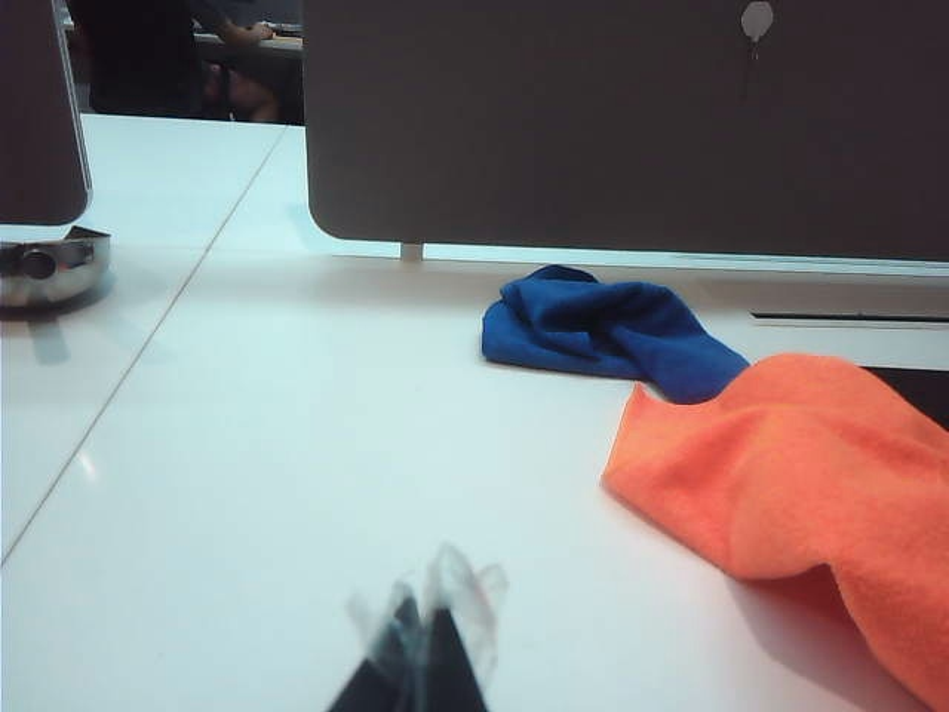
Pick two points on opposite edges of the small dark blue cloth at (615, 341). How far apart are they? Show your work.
Real size ≈ 7.7 cm
Edges: (608, 376), (629, 282)
Size in the image = sqrt((629 - 608)^2 + (376 - 282)^2) = 96 px
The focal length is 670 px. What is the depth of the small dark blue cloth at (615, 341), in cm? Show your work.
Distance = focal length * real size / size in the image = 670 * 7.7 / 96 = 53.7 cm
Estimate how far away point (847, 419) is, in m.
0.349
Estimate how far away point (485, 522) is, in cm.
35.1
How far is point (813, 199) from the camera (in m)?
0.729
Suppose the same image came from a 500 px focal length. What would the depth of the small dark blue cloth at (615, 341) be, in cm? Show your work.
Distance = focal length * real size / size in the image = 500 * 7.7 / 96 = 40.1 cm
